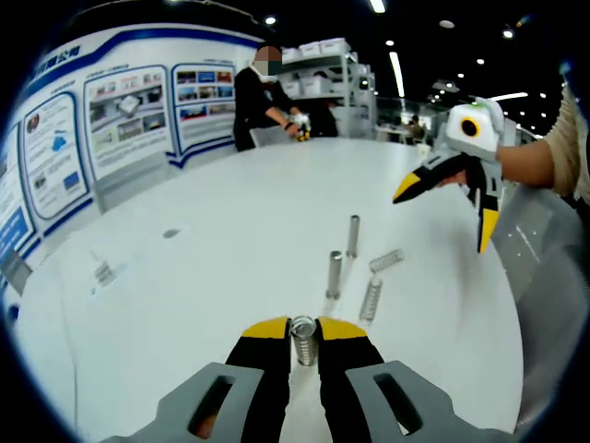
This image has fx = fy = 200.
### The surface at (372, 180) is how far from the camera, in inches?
The depth is 20.5 inches.

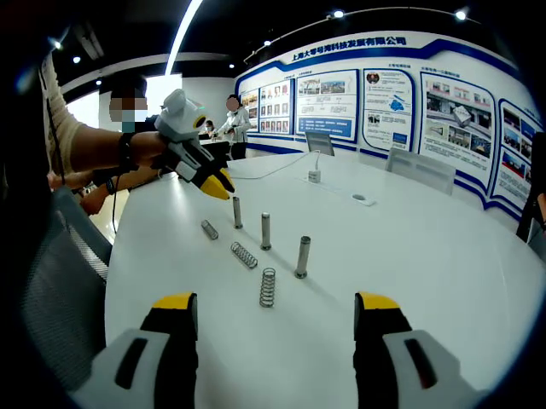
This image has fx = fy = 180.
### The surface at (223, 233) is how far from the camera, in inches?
The depth is 12.0 inches.

